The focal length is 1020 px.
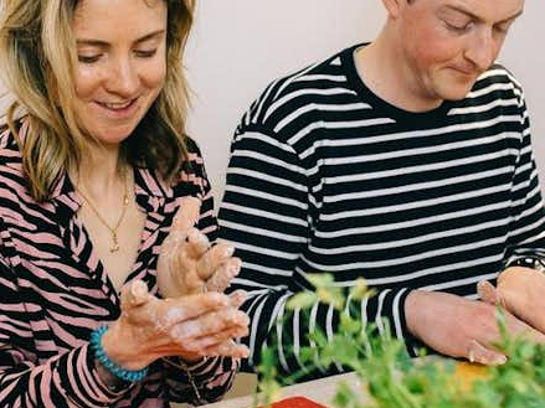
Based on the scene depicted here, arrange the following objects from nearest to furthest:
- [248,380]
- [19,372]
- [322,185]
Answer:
[19,372] < [322,185] < [248,380]

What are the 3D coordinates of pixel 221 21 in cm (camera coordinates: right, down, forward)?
(-11, -40, 222)

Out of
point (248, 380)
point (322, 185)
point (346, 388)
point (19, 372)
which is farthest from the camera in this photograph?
point (248, 380)

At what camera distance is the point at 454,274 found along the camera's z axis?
6.41 ft

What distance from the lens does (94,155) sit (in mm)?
1651

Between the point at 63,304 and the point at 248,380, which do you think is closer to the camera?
the point at 63,304

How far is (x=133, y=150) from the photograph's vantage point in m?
1.69

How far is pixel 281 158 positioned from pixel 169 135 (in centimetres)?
23

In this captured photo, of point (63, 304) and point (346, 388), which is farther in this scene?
point (63, 304)

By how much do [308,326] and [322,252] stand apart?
0.22 m

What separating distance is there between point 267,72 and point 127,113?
2.56ft

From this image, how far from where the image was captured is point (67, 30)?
1.46 metres

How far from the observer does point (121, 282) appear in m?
1.60

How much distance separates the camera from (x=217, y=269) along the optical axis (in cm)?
135

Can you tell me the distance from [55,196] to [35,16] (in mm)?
271

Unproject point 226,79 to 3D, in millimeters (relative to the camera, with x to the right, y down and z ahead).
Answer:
(-101, -273, 2238)

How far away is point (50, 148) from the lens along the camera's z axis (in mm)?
1556

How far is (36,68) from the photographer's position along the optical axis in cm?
154

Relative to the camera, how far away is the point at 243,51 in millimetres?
2251

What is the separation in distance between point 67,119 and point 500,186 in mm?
886

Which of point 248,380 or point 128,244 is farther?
point 248,380

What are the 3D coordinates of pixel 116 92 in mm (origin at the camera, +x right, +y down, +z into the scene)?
(-232, -166, 1512)

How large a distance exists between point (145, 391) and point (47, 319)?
19 centimetres
